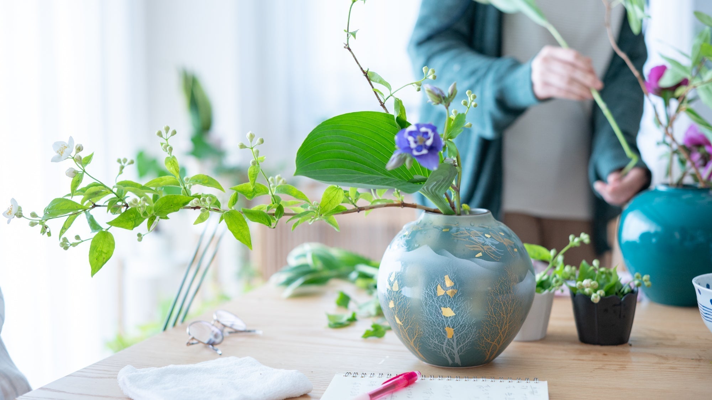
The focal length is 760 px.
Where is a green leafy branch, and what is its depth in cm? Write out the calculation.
Location: (162, 203)
Endpoints: (14, 211), (433, 208)
Size in pixels = √((433 − 14)² + (211 − 208)²) = 419 px
Real size ≈ 58.5 cm
Depth = focal length × real size / size in pixels = 760 × 58.5 / 419 = 106.1 cm
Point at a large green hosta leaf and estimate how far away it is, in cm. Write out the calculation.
Location: (356, 154)
Endpoints: (302, 144), (428, 171)
Size in pixels = √((428 − 302)² + (171 − 144)²) = 129 px
Real size ≈ 17.6 cm
Depth = focal length × real size / size in pixels = 760 × 17.6 / 129 = 103.7 cm
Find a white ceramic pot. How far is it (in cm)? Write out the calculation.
Location: (537, 318)
Endpoints: (526, 341), (549, 292)
Size in pixels = √((549 − 526)² + (341 − 292)²) = 54 px
Real size ≈ 9.2 cm
Depth = focal length × real size / size in pixels = 760 × 9.2 / 54 = 129.5 cm
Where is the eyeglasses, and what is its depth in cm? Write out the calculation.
Location: (216, 330)
Endpoints: (186, 341), (260, 330)
Size in pixels = √((260 − 186)² + (341 − 330)²) = 75 px
Real size ≈ 13.3 cm
Depth = focal length × real size / size in pixels = 760 × 13.3 / 75 = 134.8 cm
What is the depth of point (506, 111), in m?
1.773
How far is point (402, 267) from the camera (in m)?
1.106
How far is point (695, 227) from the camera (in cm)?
137.7
